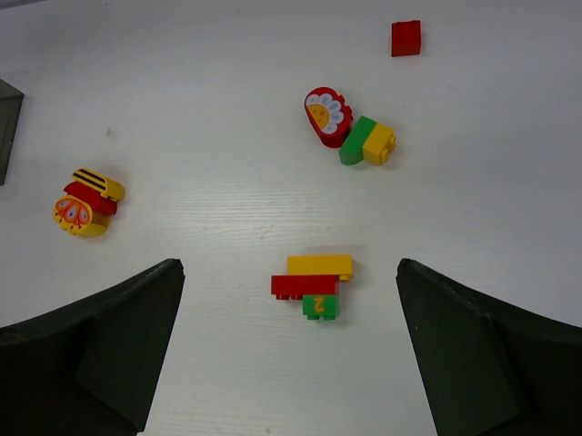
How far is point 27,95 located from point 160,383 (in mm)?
483

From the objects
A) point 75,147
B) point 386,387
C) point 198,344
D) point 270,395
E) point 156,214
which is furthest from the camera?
point 75,147

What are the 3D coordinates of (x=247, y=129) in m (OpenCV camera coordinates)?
(-0.049, -0.106, 0.438)

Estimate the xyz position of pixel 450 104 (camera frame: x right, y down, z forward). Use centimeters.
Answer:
(17.6, -12.1, 38.4)

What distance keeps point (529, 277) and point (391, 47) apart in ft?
0.92

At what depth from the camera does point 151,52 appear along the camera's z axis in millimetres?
508

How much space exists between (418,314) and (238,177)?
1.080 feet

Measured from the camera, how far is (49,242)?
1.548 ft

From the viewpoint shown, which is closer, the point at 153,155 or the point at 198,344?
the point at 198,344

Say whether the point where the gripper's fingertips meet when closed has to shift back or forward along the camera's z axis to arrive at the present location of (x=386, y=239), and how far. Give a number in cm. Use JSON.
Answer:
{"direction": "forward", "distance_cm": 21.8}

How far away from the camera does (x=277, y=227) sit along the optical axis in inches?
15.69

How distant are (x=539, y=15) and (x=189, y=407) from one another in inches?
22.16

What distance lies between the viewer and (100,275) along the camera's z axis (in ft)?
1.44

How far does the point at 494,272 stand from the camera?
0.34 m

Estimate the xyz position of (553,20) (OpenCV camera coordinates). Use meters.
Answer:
(0.283, -0.209, 0.378)

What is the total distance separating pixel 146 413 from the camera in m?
0.11

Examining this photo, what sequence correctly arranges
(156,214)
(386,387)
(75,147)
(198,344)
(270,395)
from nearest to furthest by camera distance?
(386,387) < (270,395) < (198,344) < (156,214) < (75,147)

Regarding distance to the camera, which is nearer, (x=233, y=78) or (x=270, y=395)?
(x=270, y=395)

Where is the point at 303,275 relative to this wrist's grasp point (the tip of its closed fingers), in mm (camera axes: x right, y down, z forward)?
(15, 36, 197)

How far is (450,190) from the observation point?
36.3cm

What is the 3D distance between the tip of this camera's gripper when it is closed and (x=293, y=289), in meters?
0.20

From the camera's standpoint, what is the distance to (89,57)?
1.757 feet

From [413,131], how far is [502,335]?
1.136 ft

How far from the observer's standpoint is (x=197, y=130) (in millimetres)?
456

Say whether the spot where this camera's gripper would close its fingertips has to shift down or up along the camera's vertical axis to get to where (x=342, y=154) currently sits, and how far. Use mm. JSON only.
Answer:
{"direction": "up", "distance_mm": 85}

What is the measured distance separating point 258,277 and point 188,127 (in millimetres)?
216
